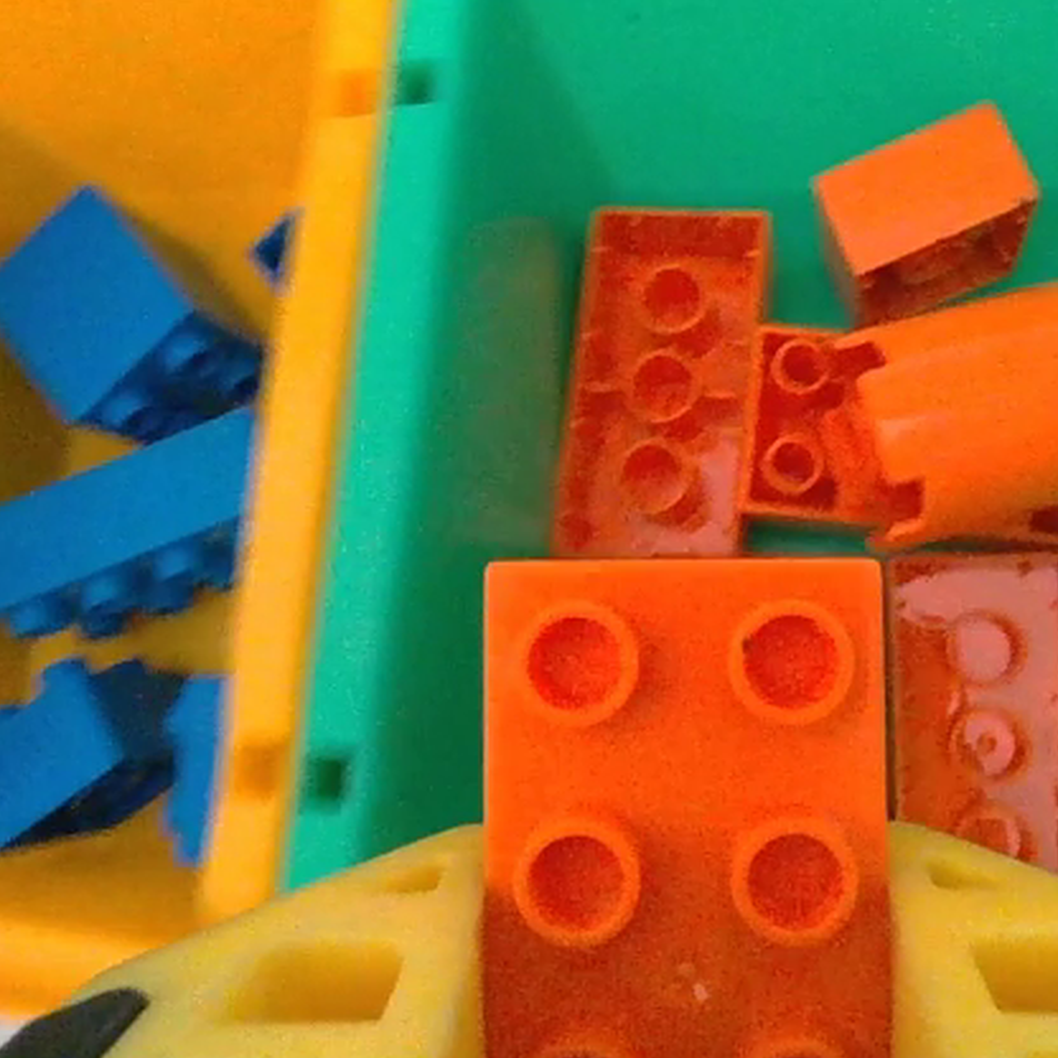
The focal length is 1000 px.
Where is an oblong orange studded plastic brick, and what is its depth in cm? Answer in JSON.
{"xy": [690, 901], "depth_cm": 7.3}
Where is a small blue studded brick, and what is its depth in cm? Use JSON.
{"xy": [90, 311], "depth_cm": 18.9}
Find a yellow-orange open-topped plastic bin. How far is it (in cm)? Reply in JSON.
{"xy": [176, 49], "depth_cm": 16.7}
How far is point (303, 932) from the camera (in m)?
0.071
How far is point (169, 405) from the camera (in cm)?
19.5
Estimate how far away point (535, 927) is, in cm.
7.2
